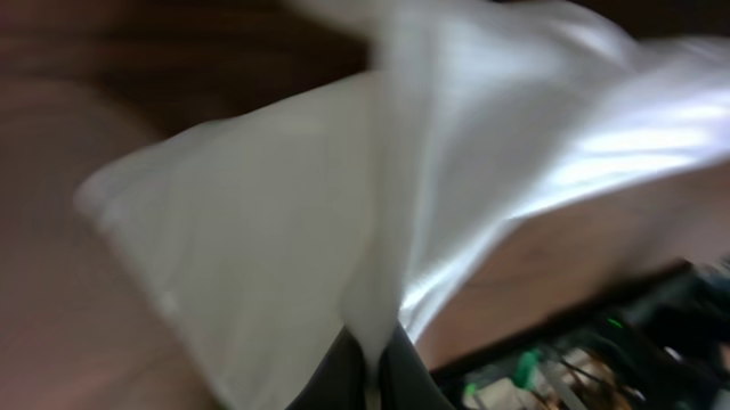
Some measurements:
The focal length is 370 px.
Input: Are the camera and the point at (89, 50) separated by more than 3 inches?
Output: Yes.
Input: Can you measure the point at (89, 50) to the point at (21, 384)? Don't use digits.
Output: Nine inches.
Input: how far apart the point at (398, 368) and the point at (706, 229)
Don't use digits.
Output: Twenty-eight inches.
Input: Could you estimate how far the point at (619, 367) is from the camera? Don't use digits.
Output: Nineteen inches.
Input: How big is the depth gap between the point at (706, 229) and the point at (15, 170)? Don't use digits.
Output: Fifteen inches.
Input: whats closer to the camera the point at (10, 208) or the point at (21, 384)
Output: The point at (10, 208).
